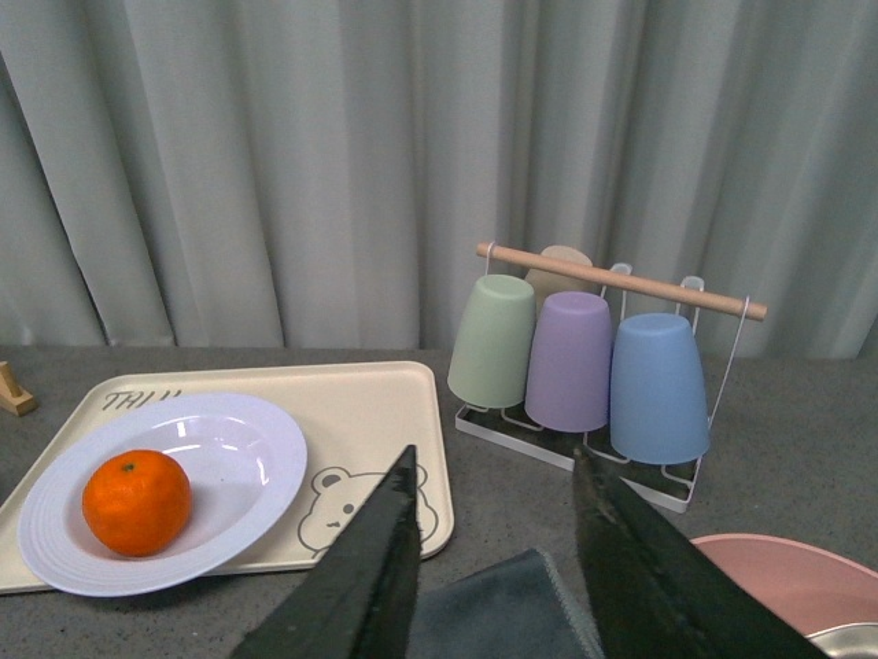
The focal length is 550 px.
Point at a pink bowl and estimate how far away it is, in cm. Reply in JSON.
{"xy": [815, 589], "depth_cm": 32.4}
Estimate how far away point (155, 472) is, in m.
0.412
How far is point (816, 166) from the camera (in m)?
0.575
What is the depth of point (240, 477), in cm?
49.3
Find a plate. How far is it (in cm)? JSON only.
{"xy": [239, 446], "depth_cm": 52.1}
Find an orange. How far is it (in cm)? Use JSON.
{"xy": [139, 493], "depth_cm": 39.6}
